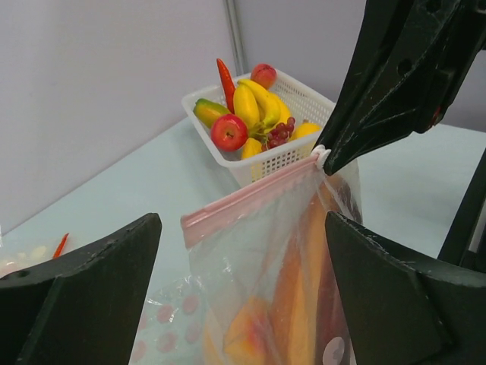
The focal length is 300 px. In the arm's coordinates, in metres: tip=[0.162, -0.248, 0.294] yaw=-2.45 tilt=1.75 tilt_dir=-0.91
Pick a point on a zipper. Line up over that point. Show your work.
Zipper: pixel (250, 195)
Where the gripper would land: below the image
Offset right in the image ≈ 0.003 m
Offset up in the image ≈ 0.029 m
Image right, in the arm's axes = (cos(yaw), sin(yaw)) = (cos(-2.45), sin(-2.45)) = (-0.770, -0.638)
Image up, in the arm's axes = (-sin(yaw), cos(yaw)) = (0.638, -0.770)
Move = offset right * image right + offset up * image up = 0.003 * (-0.770, -0.638) + 0.029 * (0.638, -0.770) = (0.016, -0.024) m
New position = tip + move = (0.162, -0.248) + (0.016, -0.024) = (0.178, -0.272) m
Distance to move = sqrt(0.016^2 + (-0.024)^2) = 0.029 m
Lined up to begin with (within 0.02 m)? 0.029 >= 0.02, so no
